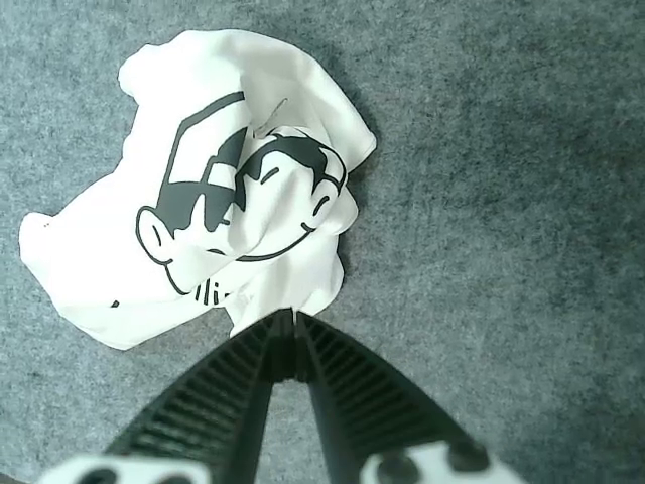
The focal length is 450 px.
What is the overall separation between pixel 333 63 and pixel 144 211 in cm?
13.0

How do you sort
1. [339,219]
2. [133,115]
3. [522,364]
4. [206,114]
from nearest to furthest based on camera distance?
[206,114] < [339,219] < [522,364] < [133,115]

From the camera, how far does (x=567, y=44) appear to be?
0.756 ft

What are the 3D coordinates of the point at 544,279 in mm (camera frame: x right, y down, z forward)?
(119, 20, 243)

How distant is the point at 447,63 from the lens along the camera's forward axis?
0.24 meters

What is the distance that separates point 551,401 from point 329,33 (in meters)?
0.23

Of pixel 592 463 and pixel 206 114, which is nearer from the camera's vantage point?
pixel 206 114

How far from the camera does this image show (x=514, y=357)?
248mm

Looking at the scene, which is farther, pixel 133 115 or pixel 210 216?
pixel 133 115

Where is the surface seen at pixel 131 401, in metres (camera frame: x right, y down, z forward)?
(-0.122, 0.102, 0.294)

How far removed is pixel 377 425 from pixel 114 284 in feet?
0.59

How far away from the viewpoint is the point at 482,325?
0.818ft

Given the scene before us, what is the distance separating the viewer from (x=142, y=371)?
0.29m

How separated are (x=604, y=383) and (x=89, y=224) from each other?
0.28 meters

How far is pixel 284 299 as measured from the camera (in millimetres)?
244

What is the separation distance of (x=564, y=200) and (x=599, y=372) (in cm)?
9.4

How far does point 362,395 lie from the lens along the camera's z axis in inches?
3.71

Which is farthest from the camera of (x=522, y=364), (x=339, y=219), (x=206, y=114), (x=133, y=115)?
(x=133, y=115)

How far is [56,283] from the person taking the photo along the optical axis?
0.25 metres

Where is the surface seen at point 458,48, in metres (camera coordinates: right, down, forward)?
(0.072, -0.101, 0.238)

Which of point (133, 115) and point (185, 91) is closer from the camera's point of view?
point (185, 91)

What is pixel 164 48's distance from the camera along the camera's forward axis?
8.21 inches

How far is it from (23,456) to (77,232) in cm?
18.5
